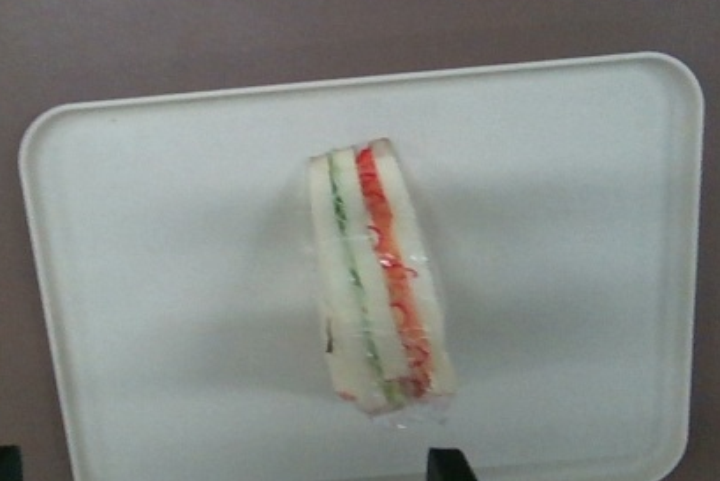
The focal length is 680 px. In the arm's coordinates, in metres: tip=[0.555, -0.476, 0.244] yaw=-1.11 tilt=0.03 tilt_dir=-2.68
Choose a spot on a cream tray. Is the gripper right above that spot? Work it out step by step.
Cream tray: at (171, 263)
Where the gripper would land: (257, 246)
Error right in the image ≈ -0.051 m
Error up in the image ≈ -0.010 m
Image right, in the arm's axes = (cos(yaw), sin(yaw)) = (cos(-1.11), sin(-1.11)) = (0.445, -0.896)
Image up, in the arm's axes = (-sin(yaw), cos(yaw)) = (0.896, 0.445)
Move = error right × image right + error up × image up = -0.051 × (0.445, -0.896) + (-0.010) × (0.896, 0.445) = (-0.032, 0.041) m
Goal = tip + move = (0.555, -0.476) + (-0.032, 0.041) = (0.523, -0.435) m
Length of the move = √((-0.032)² + 0.041²) = 0.052 m
Lined up (within 0.02 m)? 0.052 ≥ 0.02, so no
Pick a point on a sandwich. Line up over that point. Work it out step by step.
Sandwich: at (379, 281)
Where the gripper would land: (257, 246)
Error right in the image ≈ 0.061 m
Error up in the image ≈ -0.005 m
Image right, in the arm's axes = (cos(yaw), sin(yaw)) = (cos(-1.11), sin(-1.11)) = (0.445, -0.896)
Image up, in the arm's axes = (-sin(yaw), cos(yaw)) = (0.896, 0.445)
Move = error right × image right + error up × image up = 0.061 × (0.445, -0.896) + (-0.005) × (0.896, 0.445) = (0.023, -0.057) m
Goal = tip + move = (0.555, -0.476) + (0.023, -0.057) = (0.578, -0.533) m
Length of the move = √(0.023² + (-0.057)²) = 0.061 m
Lined up before the move (within 0.02 m)? 0.061 ≥ 0.02, so no
